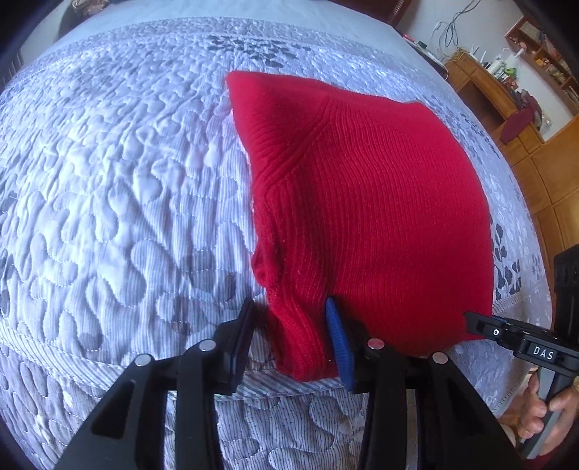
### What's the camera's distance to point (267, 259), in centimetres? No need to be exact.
The camera is 10 cm from point (267, 259).

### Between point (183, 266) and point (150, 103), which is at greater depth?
Point (150, 103) is further.

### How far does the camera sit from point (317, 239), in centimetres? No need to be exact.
Close to 10 cm.

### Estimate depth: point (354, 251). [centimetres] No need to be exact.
That's 11 cm.

